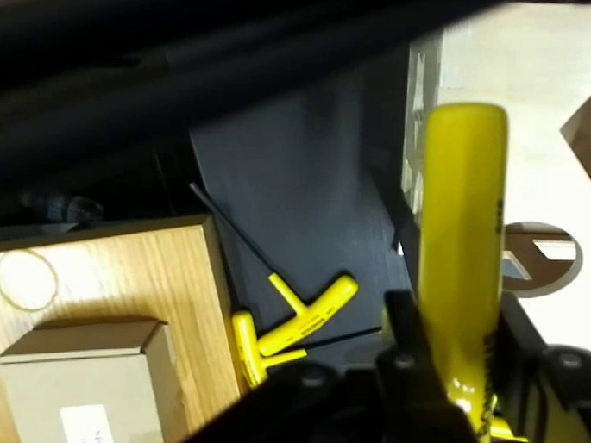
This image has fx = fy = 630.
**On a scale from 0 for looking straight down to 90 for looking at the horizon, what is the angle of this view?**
15°

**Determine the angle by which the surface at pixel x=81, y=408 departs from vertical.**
90°

